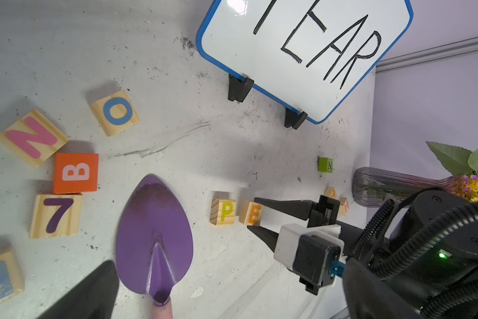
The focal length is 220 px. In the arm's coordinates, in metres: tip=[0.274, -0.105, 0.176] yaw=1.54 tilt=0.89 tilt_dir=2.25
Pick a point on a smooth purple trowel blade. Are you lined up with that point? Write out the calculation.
Smooth purple trowel blade: pixel (153, 255)
Going straight down, the gripper lands at: (117, 212)
Error right in the image ≈ 0.024 m
Error up in the image ≈ -0.037 m
Image right, in the arm's axes = (cos(yaw), sin(yaw)) = (cos(1.54), sin(1.54)) = (0.031, 1.000)
Image up, in the arm's axes = (-sin(yaw), cos(yaw)) = (-1.000, 0.031)
Move = error right × image right + error up × image up = 0.024 × (0.031, 1.000) + (-0.037) × (-1.000, 0.031) = (0.038, 0.023) m
Goal = tip + move = (0.274, -0.105) + (0.038, 0.023) = (0.312, -0.082) m
Length of the move = √(0.038² + 0.023²) = 0.044 m
Lined up (within 0.02 m)? 0.044 ≥ 0.02, so no
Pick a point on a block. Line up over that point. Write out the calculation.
Block: pixel (33, 137)
Going straight down, the gripper lands at: (117, 212)
Error right in the image ≈ -0.063 m
Error up in the image ≈ 0.061 m
Image right, in the arm's axes = (cos(yaw), sin(yaw)) = (cos(1.54), sin(1.54)) = (0.031, 1.000)
Image up, in the arm's axes = (-sin(yaw), cos(yaw)) = (-1.000, 0.031)
Move = error right × image right + error up × image up = -0.063 × (0.031, 1.000) + 0.061 × (-1.000, 0.031) = (-0.063, -0.061) m
Goal = tip + move = (0.274, -0.105) + (-0.063, -0.061) = (0.211, -0.166) m
Length of the move = √((-0.063)² + (-0.061)²) = 0.088 m
Already lined up (within 0.02 m)? 0.088 ≥ 0.02, so no
